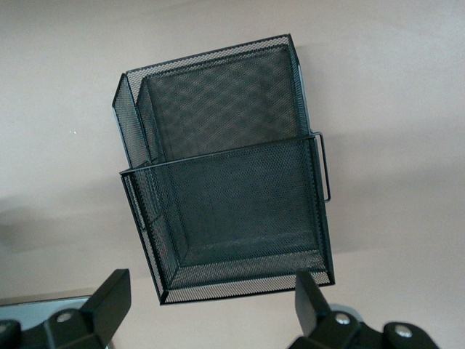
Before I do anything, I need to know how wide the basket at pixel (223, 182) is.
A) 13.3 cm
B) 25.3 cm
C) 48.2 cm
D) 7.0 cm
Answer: B
